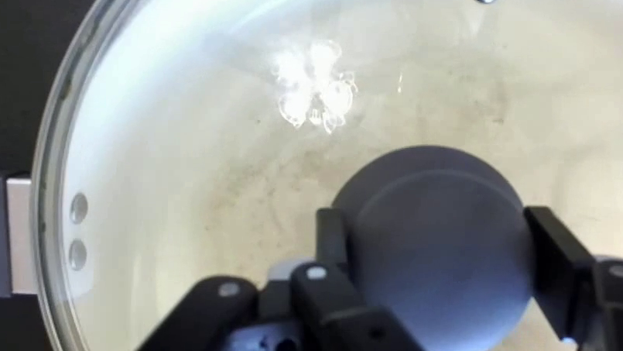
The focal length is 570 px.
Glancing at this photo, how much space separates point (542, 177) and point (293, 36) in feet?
0.363

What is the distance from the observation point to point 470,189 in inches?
6.01

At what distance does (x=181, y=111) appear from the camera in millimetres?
209

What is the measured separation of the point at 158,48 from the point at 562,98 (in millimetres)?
150

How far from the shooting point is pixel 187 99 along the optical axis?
0.208 meters

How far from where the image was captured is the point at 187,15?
195 mm

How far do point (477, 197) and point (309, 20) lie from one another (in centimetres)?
9.5

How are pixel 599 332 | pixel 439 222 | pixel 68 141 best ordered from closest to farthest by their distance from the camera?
pixel 599 332 < pixel 439 222 < pixel 68 141

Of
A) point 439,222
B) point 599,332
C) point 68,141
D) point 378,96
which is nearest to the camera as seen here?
point 599,332

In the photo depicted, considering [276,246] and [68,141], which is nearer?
[68,141]

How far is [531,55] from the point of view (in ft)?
0.695

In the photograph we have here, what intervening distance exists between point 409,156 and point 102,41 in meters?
0.107

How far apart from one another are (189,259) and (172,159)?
0.039 metres

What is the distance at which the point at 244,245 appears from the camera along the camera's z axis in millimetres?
222

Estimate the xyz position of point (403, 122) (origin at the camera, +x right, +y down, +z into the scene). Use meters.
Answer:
(0.036, -0.021, 0.219)

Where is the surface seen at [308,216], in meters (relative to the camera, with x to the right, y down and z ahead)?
(-0.001, 0.016, 0.222)

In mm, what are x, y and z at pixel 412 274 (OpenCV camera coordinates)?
(27, 26, 148)

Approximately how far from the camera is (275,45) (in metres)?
0.209

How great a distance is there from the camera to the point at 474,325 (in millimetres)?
147

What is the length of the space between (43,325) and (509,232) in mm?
235

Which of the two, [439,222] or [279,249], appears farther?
[279,249]

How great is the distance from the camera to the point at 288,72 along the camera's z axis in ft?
0.701

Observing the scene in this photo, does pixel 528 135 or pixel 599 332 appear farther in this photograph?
pixel 528 135
